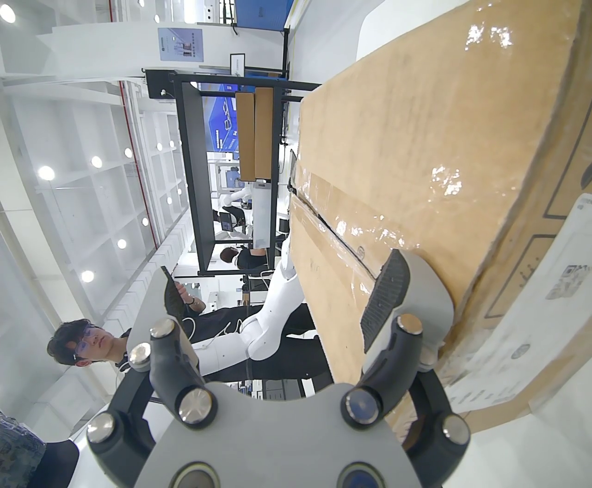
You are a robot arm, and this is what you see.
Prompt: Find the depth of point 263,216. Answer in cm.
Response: 95.1

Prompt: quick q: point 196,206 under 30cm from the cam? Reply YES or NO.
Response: NO

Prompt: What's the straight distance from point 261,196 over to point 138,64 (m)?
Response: 3.788

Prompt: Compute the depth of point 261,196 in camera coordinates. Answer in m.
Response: 0.898

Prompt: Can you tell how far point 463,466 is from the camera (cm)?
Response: 25.2

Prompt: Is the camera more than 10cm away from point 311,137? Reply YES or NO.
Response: YES

